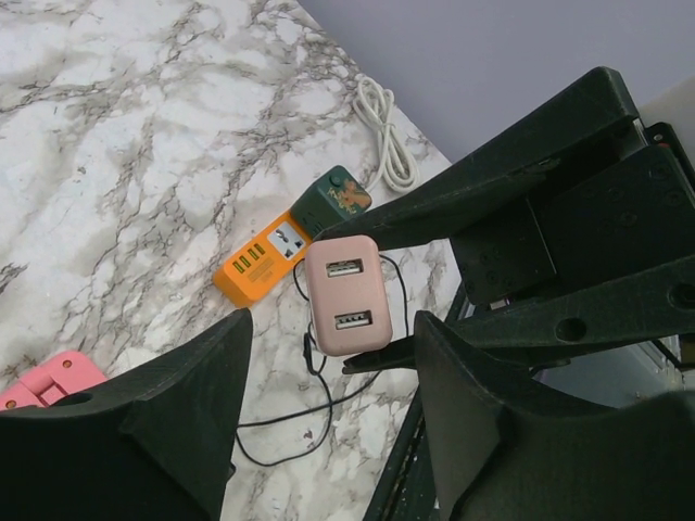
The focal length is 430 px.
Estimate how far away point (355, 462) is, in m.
0.432
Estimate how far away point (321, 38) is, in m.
0.669
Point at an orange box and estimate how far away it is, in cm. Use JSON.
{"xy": [252, 271], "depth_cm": 41.4}
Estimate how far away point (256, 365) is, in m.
0.414
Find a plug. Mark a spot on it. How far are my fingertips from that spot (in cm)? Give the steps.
Where the fingertips would meet: at (331, 319), depth ≈ 14.9 cm
Plug: at (345, 288), depth ≈ 14.4 cm
Ahead = object depth - fingertip depth = 14.4 - 14.9 = -0.5 cm
Right of the fingertips ≈ 0.5 cm
Down from the fingertips ≈ -1.1 cm
Total distance = √(ahead² + right² + down²) = √((-0.5)² + 0.5² + (-1.1)²) = 1.3 cm
